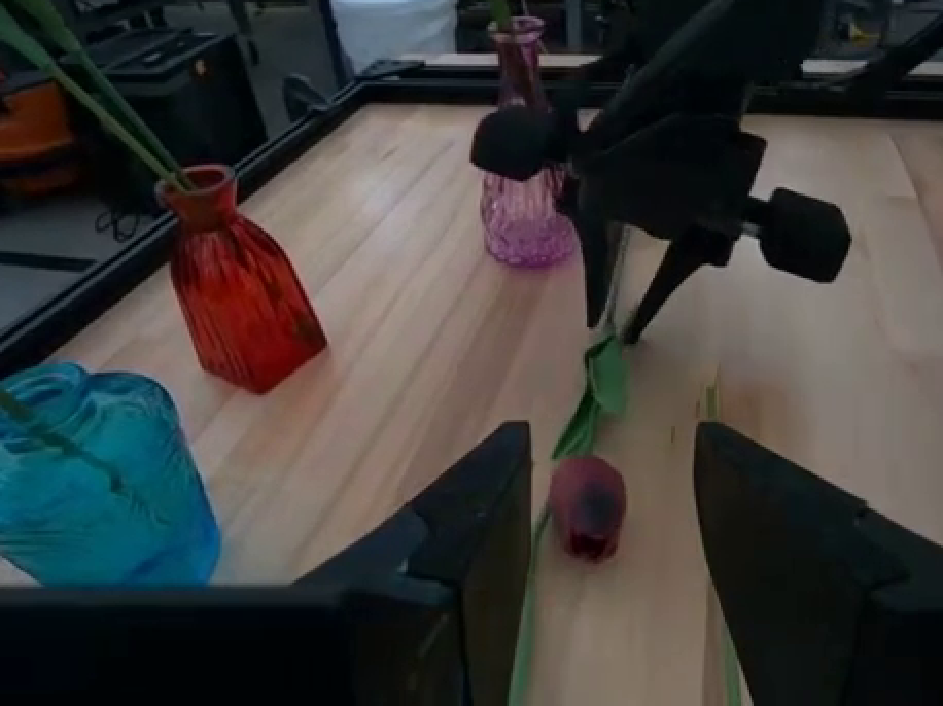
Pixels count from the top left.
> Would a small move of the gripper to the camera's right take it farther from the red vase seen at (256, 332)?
Yes
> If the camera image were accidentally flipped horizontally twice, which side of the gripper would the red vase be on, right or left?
Left
